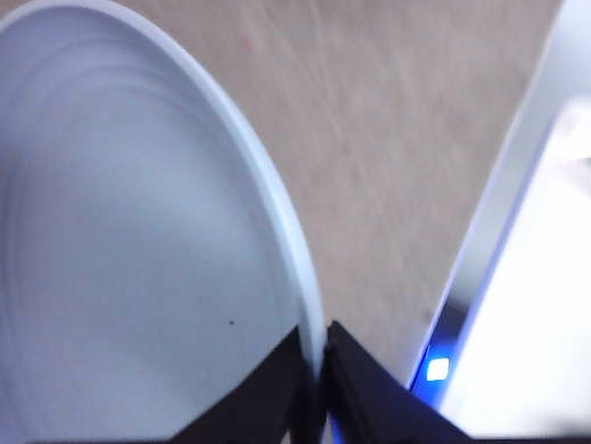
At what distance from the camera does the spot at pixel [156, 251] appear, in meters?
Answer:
0.176
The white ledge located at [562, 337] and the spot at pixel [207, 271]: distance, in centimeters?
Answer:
36.8
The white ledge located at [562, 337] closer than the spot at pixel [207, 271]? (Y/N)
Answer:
N
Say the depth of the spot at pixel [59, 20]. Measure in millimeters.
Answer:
166
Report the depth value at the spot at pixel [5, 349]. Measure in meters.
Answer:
0.221
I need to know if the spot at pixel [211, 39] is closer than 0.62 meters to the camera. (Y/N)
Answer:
Y
